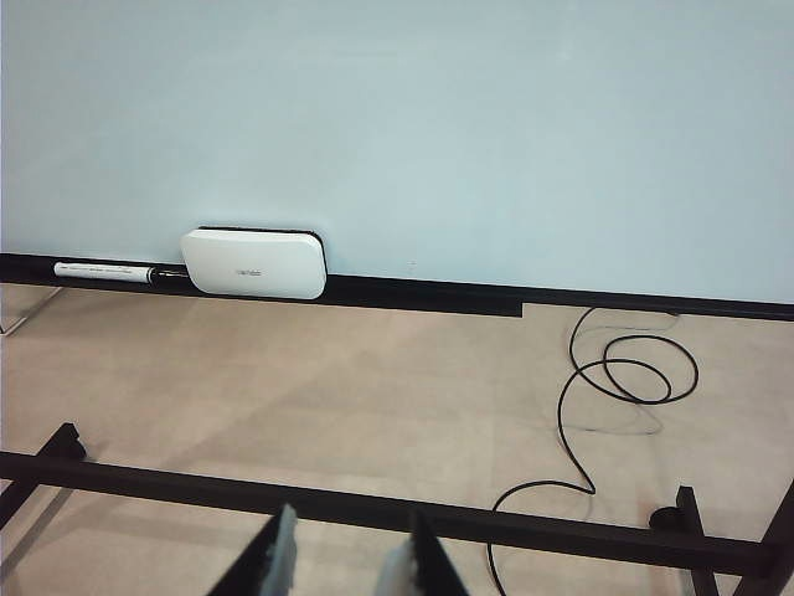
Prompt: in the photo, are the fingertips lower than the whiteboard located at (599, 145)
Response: Yes

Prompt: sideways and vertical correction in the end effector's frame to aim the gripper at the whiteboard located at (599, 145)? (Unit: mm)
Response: Right: 143 mm, down: 40 mm

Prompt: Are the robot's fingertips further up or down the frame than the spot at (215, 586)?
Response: Up

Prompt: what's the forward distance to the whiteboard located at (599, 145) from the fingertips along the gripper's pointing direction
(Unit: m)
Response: 0.347 m

